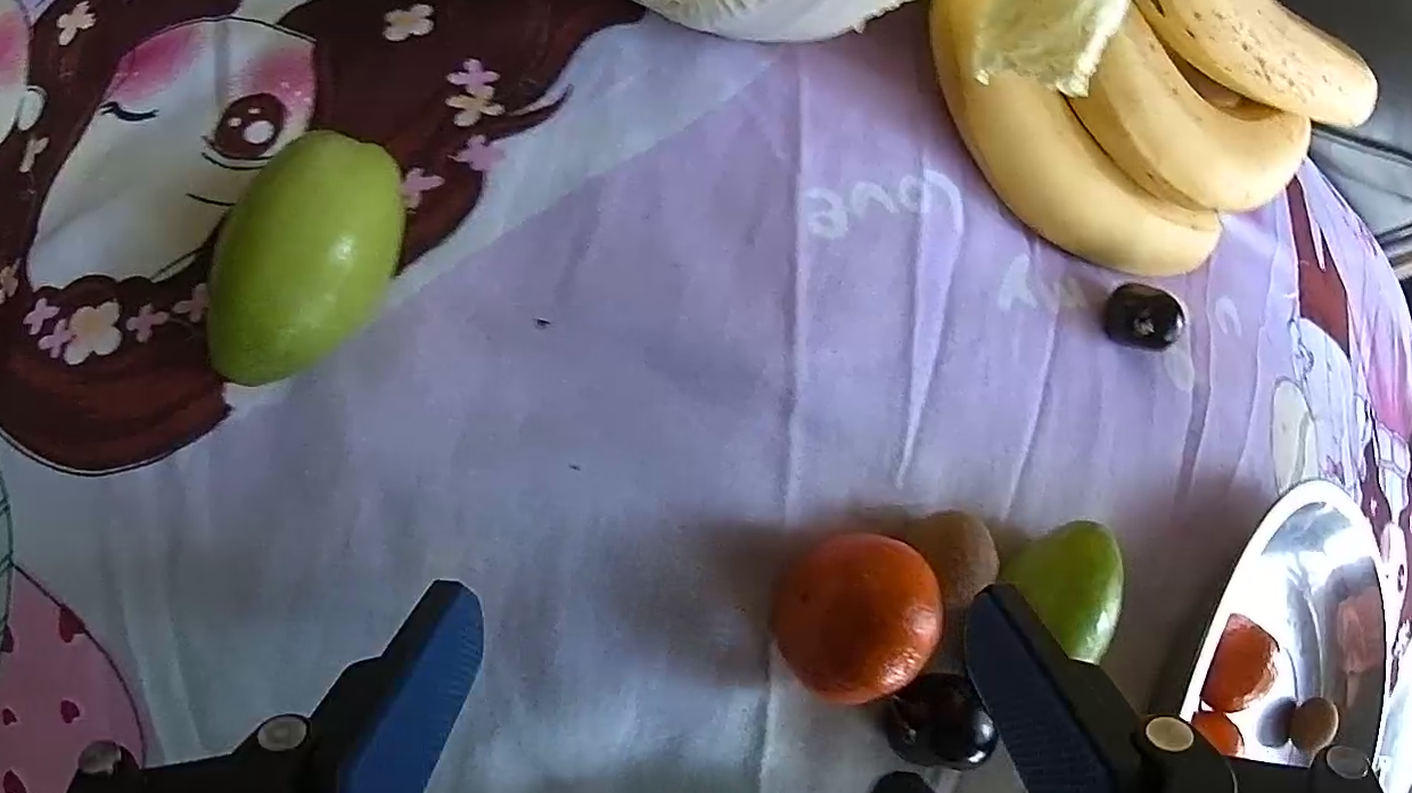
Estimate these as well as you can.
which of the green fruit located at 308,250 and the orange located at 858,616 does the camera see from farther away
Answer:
orange
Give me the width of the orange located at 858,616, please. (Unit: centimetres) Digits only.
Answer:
3.5
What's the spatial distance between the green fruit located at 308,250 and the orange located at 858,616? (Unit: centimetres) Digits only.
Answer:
12.4
